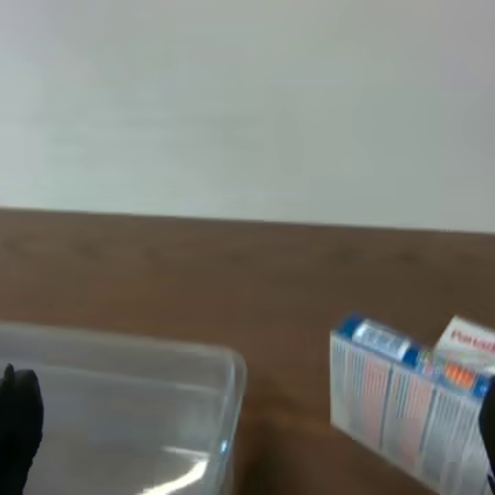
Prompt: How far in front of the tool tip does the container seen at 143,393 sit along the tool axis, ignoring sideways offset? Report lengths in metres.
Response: approx. 0.170 m

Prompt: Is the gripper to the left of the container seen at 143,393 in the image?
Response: no

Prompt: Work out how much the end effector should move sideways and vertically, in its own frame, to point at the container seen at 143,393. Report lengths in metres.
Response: left by 0.083 m and down by 0.154 m

